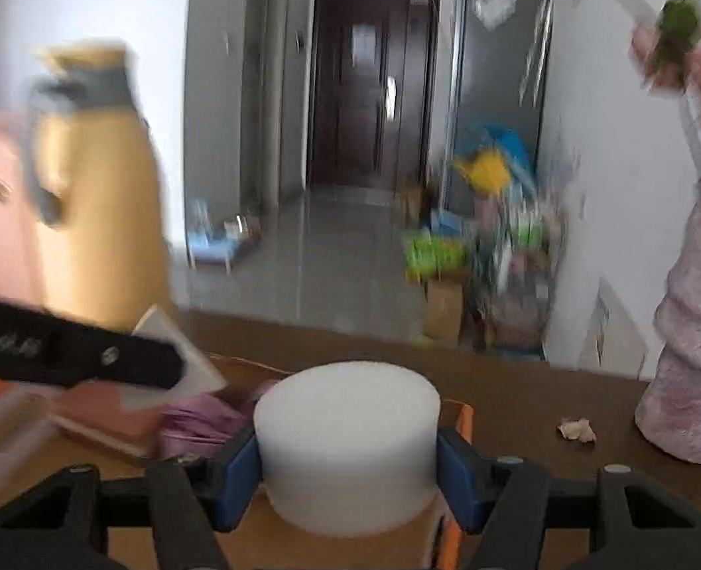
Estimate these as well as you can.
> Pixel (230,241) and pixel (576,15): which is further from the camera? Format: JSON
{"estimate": "pixel (230,241)"}
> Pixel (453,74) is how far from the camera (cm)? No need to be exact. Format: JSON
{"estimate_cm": 268}
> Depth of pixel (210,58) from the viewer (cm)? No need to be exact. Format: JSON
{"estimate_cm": 276}
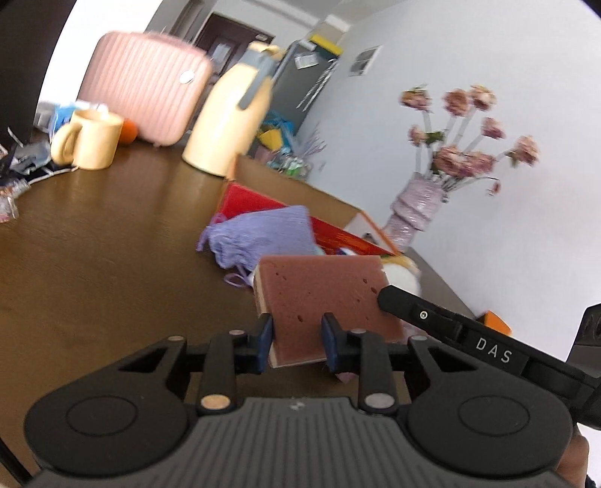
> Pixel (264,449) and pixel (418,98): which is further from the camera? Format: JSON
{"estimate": "pixel (418,98)"}
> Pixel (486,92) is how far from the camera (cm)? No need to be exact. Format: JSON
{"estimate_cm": 53}
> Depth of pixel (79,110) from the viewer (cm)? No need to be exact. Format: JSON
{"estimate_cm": 31}
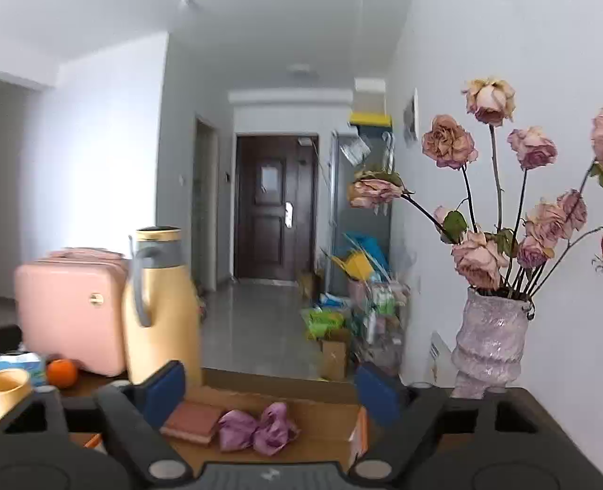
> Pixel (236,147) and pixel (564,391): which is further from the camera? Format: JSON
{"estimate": "pixel (236,147)"}
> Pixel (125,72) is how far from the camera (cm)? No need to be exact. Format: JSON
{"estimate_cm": 267}
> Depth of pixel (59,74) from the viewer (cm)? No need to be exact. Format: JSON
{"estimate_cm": 273}
